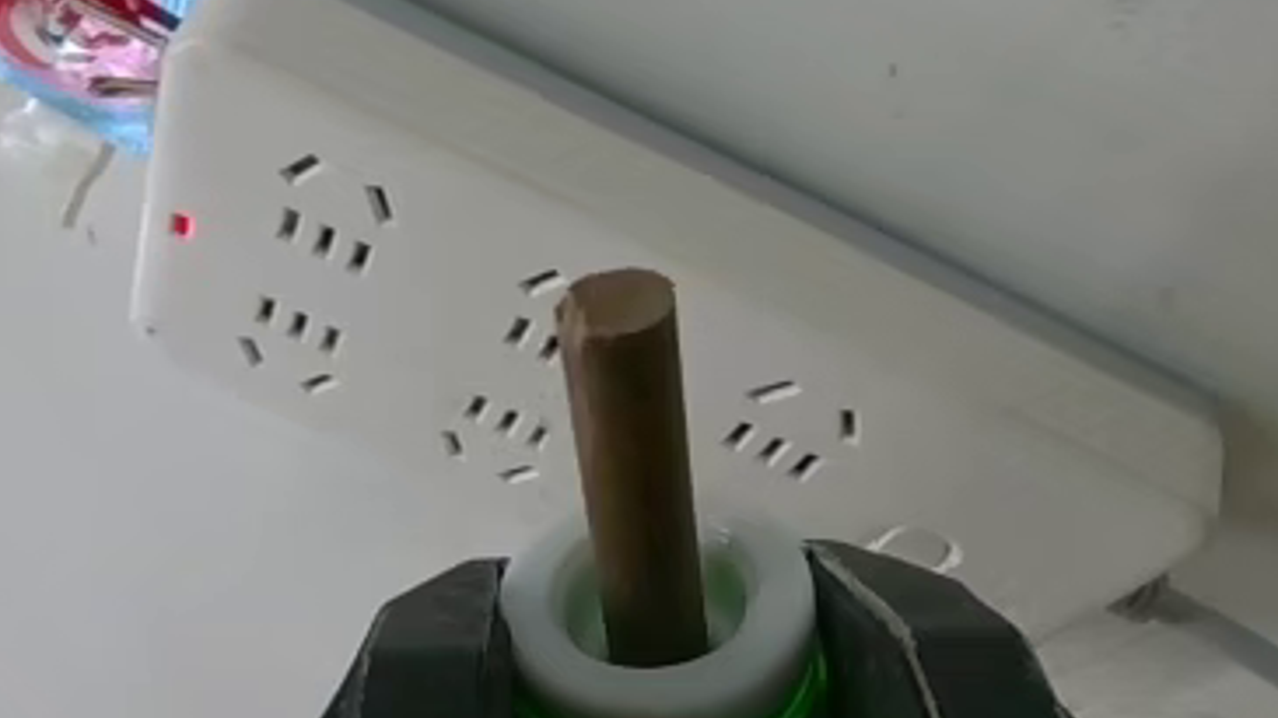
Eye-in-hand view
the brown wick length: 2.6 cm
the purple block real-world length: not in frame
